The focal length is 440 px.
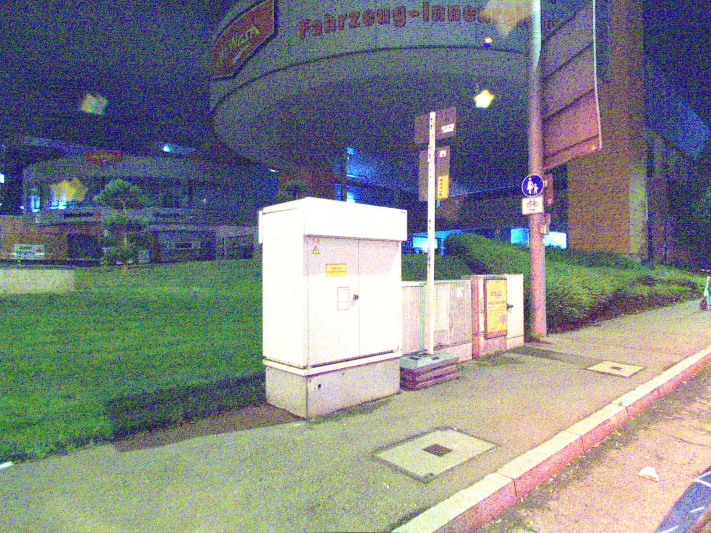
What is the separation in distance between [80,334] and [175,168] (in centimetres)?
4759

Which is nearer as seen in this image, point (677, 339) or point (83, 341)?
point (83, 341)

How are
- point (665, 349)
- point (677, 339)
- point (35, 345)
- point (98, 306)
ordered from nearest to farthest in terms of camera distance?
point (35, 345)
point (98, 306)
point (665, 349)
point (677, 339)

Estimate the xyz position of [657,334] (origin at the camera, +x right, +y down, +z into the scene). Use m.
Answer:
(5.81, 1.25, 8.53)

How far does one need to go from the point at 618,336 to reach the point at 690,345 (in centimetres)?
109

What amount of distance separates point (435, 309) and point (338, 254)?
69.1 inches

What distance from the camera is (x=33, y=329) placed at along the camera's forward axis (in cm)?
512

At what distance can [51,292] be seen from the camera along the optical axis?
6.41 meters

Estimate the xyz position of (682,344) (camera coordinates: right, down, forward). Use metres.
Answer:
(5.52, 1.28, 7.48)

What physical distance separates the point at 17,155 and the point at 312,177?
3751 centimetres

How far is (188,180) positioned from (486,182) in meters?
35.0

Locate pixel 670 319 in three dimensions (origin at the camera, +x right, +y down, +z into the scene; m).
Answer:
(7.71, 1.24, 10.84)

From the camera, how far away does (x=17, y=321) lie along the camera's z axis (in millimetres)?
5259

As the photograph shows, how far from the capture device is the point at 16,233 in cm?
5289

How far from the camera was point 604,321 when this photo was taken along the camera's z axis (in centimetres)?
1029

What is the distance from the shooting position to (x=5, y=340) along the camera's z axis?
481cm

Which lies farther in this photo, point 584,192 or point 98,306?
point 584,192

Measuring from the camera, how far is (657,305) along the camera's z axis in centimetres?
1406

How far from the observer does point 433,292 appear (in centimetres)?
550

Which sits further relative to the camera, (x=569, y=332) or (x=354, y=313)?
(x=569, y=332)

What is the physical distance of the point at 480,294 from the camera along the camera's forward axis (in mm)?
6572

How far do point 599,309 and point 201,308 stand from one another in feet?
32.9

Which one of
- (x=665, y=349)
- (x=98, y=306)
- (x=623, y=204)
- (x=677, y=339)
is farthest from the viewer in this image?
(x=623, y=204)
